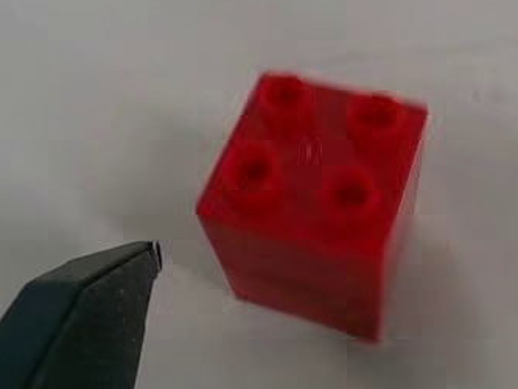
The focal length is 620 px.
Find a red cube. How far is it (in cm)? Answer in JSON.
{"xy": [316, 201], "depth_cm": 10.8}
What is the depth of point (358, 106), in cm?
11.4
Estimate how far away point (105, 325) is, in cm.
7.9
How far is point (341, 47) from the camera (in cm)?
17.3
